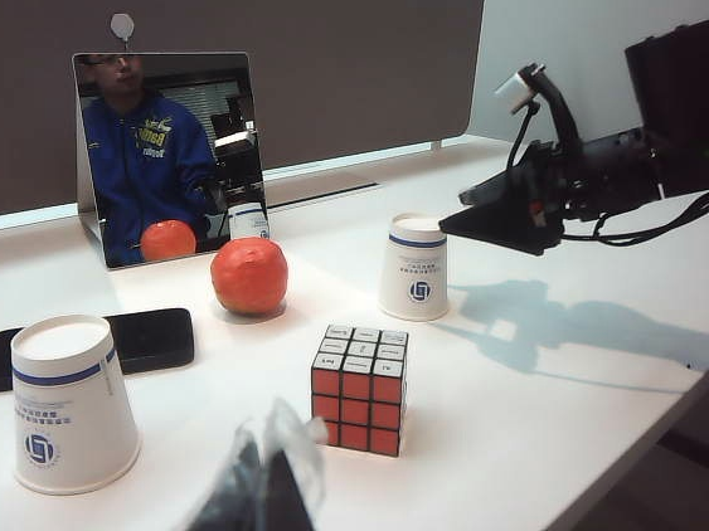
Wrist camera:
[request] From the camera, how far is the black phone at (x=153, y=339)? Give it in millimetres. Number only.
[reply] 473
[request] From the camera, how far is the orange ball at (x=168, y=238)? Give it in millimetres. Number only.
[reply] 654
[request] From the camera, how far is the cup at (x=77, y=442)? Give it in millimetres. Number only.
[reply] 326
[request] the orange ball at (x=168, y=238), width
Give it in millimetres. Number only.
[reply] 44
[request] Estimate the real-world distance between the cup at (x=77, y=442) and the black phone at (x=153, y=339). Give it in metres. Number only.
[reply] 0.150
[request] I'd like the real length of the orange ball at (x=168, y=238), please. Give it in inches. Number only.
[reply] 2.4
